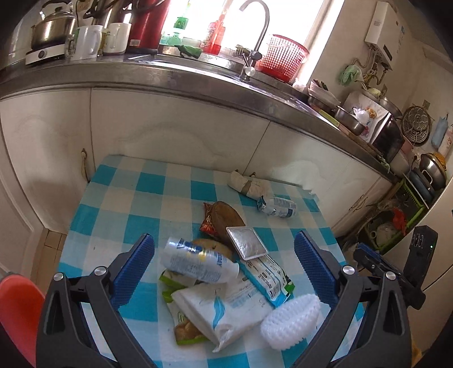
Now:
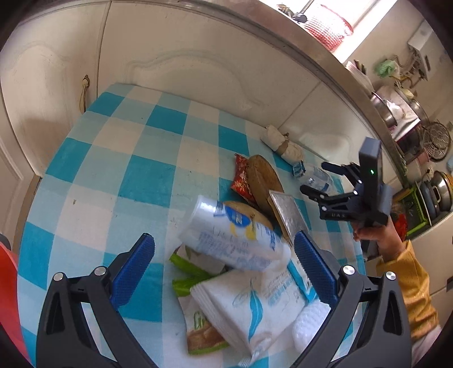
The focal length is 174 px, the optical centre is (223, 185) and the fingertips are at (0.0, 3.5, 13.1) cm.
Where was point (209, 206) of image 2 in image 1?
[174, 243]
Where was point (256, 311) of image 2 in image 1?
[219, 309]
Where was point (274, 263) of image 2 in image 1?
[226, 276]
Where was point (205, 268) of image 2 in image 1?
[182, 283]
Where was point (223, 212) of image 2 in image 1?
[183, 246]
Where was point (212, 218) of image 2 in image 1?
[176, 250]
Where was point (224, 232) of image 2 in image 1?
[184, 257]
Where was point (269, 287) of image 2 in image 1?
[233, 295]
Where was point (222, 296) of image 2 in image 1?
[192, 299]
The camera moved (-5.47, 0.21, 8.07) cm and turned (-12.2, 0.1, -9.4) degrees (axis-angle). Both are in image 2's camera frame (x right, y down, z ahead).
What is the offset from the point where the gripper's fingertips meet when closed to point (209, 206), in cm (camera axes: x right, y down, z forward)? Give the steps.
In image 1: (174, 243)
Lens distortion: too large to triangulate
Estimated depth ≈ 11.6 cm
Right of the camera = (x - centre x) × depth / focal length = (209 - 223) × 11.6 / 174 = -0.9 cm
Down from the camera = (y - centre y) × depth / focal length = (206 - 185) × 11.6 / 174 = 1.4 cm
From the fingertips = (right, down, depth) - fingertips = (-0.9, 1.4, 11.6) - (0.0, 3.5, 13.1) = (-0.9, -2.1, -1.5) cm
Would closing now pinch that exact spot? no
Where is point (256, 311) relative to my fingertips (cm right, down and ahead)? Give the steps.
In image 1: (219, 309)
Lens distortion: too large to triangulate
Estimated depth ≈ 11.7 cm
Right of the camera ≈ 2.8 cm
Down from the camera ≈ 10.7 cm
From the fingertips = (right, down, depth) - fingertips = (2.8, 10.7, 11.7) - (0.0, 3.5, 13.1) = (2.8, 7.2, -1.4) cm
Would closing now pinch that exact spot? no
